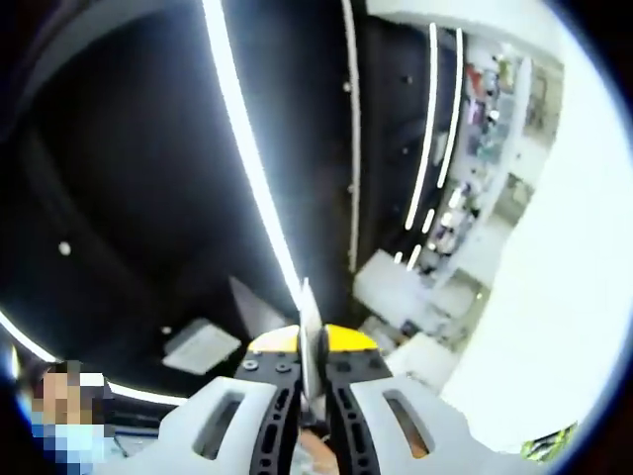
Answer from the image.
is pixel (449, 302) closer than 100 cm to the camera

No

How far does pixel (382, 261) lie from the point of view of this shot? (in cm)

About 464.2 cm

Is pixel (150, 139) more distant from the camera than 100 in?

No

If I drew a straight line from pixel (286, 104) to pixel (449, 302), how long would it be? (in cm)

About 371.0 cm

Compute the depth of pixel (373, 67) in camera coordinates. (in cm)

About 222.6 cm

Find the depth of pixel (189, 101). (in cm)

About 136.8 cm

